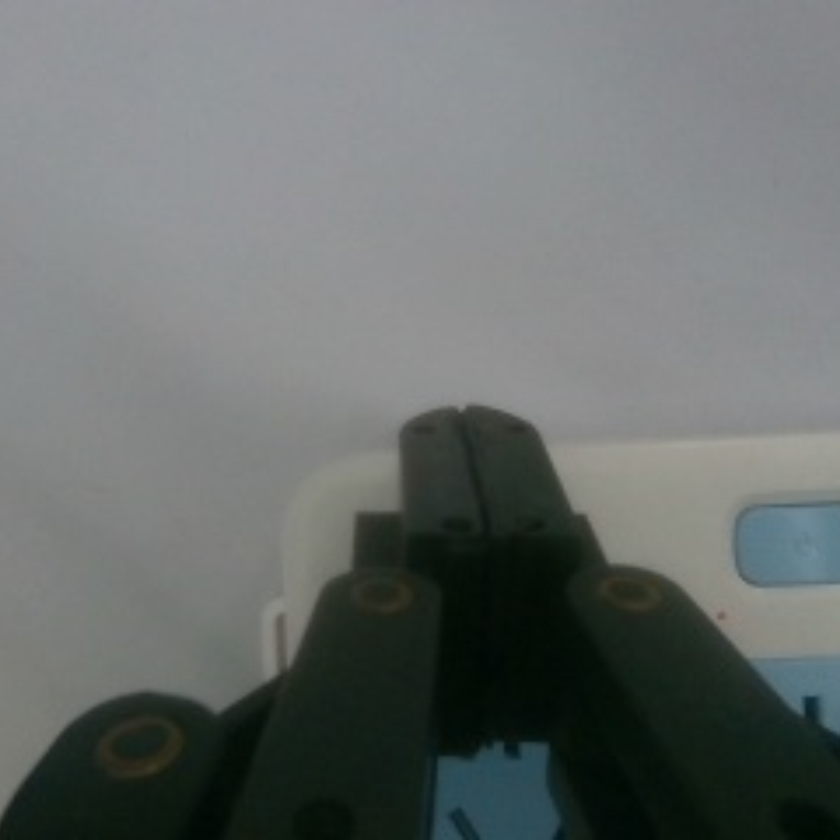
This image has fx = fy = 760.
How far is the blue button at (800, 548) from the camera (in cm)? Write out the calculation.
Physical size ≈ 1.1 cm
Edge pixels: (798, 506), (803, 586)
Size in pixels = √((803 − 798)² + (586 − 506)²) = 80 px
Distance = focal length × physical size / size in pixels = 760 × 1.1 / 80 = 10.5 cm
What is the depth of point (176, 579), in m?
0.143
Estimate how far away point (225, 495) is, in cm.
14.3
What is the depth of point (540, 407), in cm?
14.0
